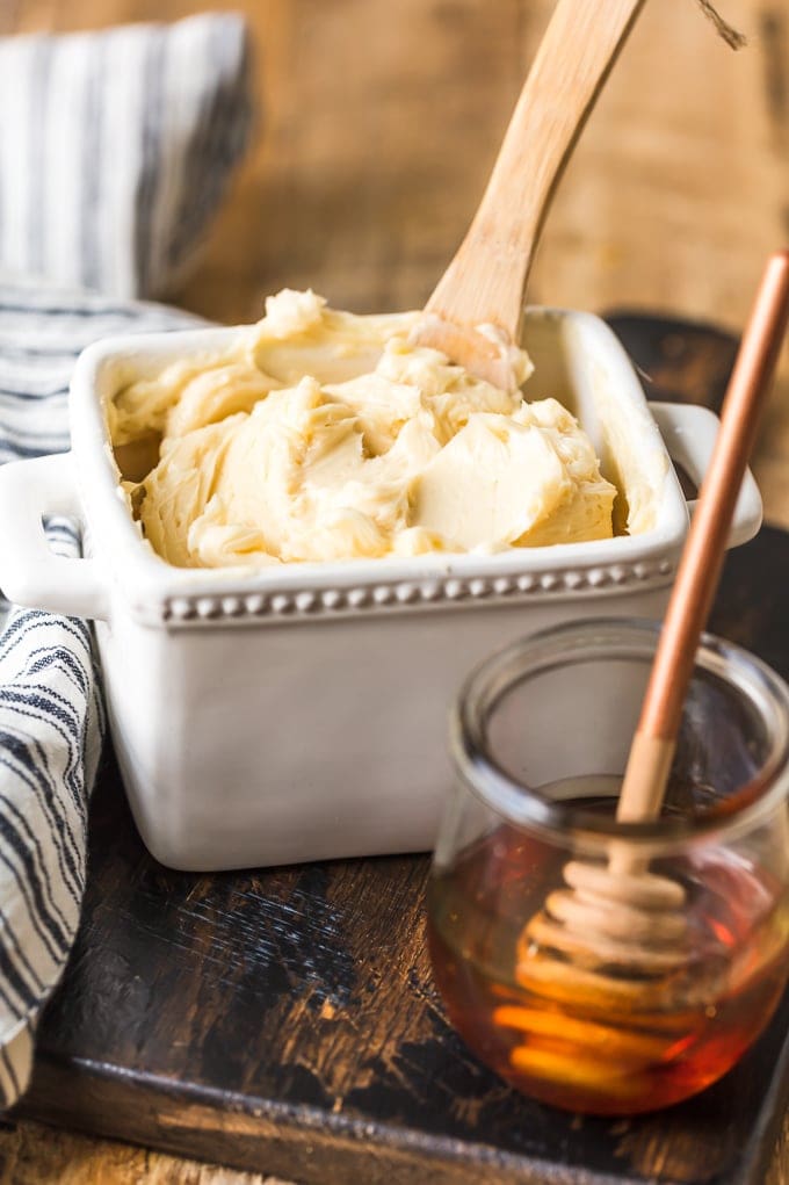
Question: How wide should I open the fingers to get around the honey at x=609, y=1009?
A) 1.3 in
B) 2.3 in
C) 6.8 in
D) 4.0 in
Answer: B

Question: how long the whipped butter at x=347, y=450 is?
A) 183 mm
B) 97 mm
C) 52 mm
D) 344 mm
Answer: B

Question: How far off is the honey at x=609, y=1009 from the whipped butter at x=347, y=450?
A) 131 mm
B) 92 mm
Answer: A

